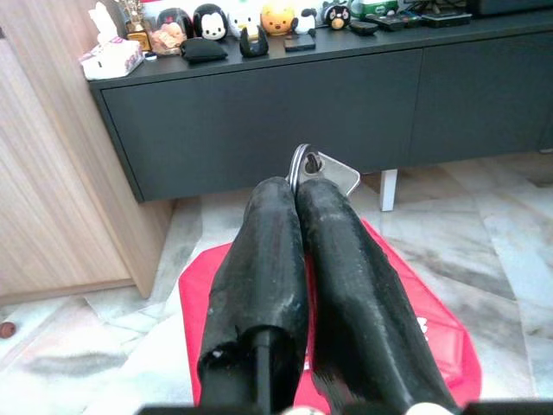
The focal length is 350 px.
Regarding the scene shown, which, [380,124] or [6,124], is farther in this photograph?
[380,124]

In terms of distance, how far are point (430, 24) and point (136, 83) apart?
0.776 m

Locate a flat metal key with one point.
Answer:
(333, 174)

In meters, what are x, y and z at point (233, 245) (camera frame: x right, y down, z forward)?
(-0.008, 0.008, 0.067)

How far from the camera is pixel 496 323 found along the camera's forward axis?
2.679ft

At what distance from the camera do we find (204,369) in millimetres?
63

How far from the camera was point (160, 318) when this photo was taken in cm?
93.4

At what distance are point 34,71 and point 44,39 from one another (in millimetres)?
85

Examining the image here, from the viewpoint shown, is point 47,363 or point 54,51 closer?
point 54,51

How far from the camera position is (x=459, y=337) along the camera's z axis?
0.329m

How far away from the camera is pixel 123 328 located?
36.25 inches

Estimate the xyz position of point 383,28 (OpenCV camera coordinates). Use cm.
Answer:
(30.0, -48.2, 94.8)

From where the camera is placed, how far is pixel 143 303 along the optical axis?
98.4 cm

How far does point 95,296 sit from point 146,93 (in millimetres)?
616

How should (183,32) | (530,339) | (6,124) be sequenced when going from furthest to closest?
(183,32) → (530,339) → (6,124)

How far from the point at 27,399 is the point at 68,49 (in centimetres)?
79.8

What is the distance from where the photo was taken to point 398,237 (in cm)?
108.6

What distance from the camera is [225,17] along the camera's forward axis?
3.463 ft
